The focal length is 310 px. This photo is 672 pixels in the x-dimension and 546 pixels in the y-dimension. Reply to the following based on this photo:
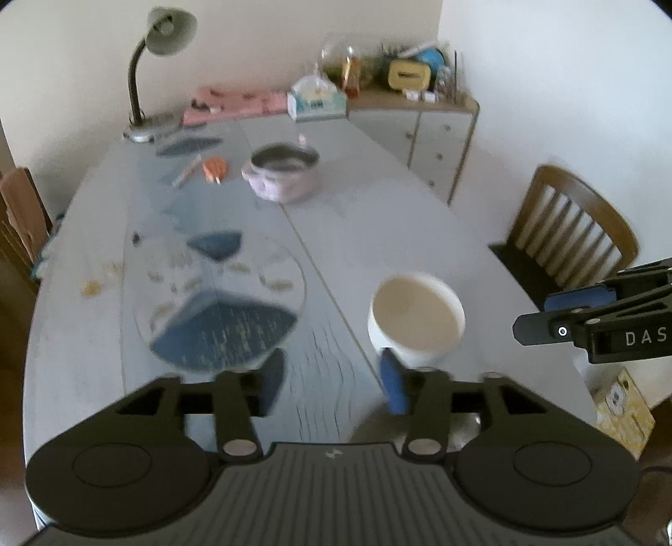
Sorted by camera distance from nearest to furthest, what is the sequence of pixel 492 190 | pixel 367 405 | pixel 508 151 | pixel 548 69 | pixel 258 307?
pixel 367 405 → pixel 258 307 → pixel 548 69 → pixel 508 151 → pixel 492 190

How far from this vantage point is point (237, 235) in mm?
493

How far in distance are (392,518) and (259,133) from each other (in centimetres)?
87.9

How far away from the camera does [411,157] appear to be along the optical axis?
1138 mm

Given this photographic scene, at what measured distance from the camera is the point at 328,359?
1.181ft

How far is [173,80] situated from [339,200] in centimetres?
85.8

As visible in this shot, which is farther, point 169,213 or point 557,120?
point 557,120

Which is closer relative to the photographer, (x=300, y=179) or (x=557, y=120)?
(x=300, y=179)

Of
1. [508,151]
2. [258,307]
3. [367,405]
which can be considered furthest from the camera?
[508,151]

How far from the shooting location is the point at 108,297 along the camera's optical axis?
0.386m

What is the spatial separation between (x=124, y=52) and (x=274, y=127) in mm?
655

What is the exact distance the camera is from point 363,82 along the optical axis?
3.436 ft

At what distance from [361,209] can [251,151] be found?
33.4 centimetres

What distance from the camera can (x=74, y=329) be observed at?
34.2cm

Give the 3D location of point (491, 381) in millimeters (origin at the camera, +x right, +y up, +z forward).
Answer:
(50, -32, 86)

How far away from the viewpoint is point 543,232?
94.2 cm

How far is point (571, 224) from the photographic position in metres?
0.838

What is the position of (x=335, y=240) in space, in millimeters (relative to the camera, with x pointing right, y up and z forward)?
(4, 61, 497)

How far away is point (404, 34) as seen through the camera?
1.031m

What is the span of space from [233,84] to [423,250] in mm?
975

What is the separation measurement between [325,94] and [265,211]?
51.9 cm

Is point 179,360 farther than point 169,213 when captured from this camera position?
No

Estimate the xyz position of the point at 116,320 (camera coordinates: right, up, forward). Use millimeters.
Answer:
(-305, -58, 363)
